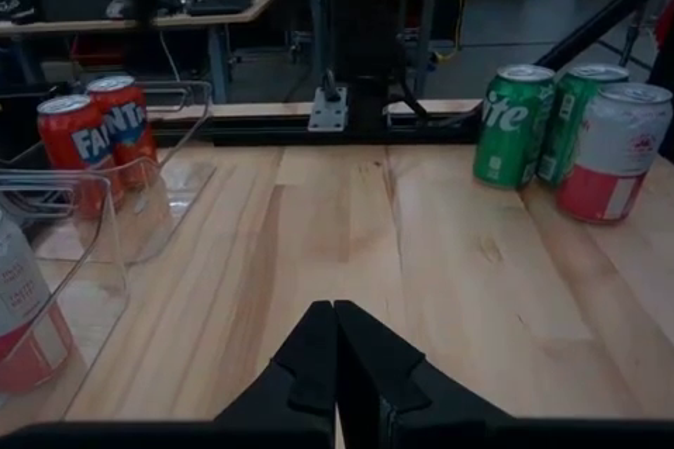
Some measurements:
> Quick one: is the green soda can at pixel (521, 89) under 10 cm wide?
yes
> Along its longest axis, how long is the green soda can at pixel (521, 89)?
13.0 cm
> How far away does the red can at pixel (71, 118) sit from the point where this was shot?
46.0 cm
